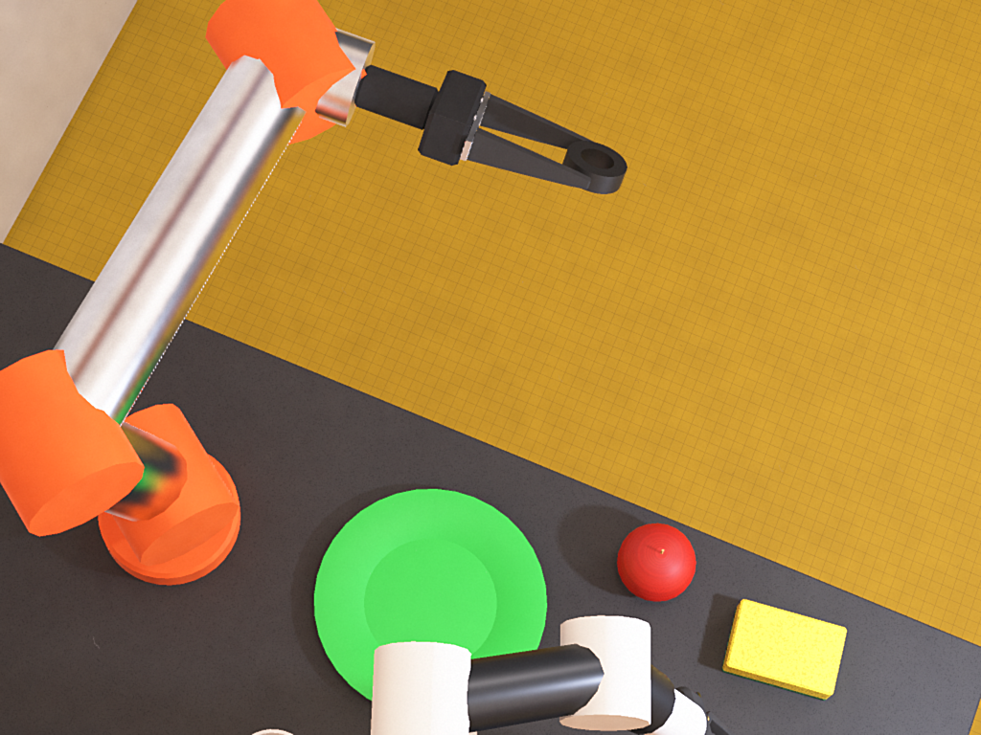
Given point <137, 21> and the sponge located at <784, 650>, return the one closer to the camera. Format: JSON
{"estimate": "sponge located at <784, 650>"}

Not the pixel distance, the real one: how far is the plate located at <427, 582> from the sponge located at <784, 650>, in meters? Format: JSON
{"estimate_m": 0.36}

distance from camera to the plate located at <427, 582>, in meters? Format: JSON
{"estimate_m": 1.98}

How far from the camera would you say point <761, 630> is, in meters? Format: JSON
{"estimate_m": 1.95}

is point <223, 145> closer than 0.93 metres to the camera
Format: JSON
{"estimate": false}

